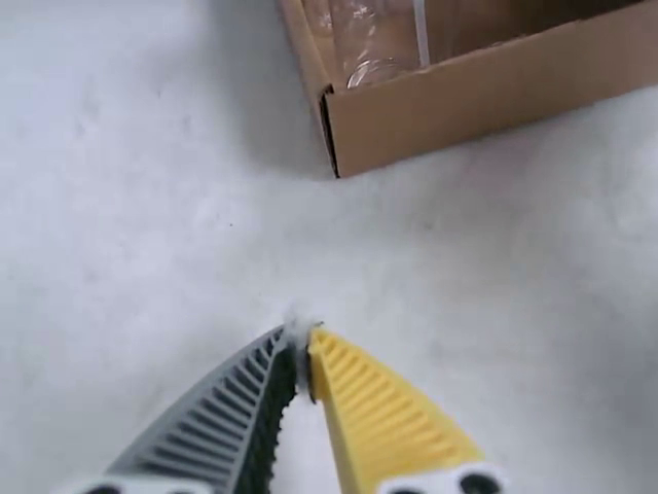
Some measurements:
Is the cardboard box near (x=484, y=93) or is the surface at (x=159, y=469) the farther one from the camera?
Answer: the cardboard box near (x=484, y=93)
What's the straight distance from the surface at (x=159, y=469) over to the cardboard box near (x=484, y=93)? Round it. Write numbers in words.
Answer: fifteen centimetres
Straight-line distance, the surface at (x=364, y=26) to the surface at (x=32, y=115)? Round it. Write numbers in words.
Answer: sixteen centimetres
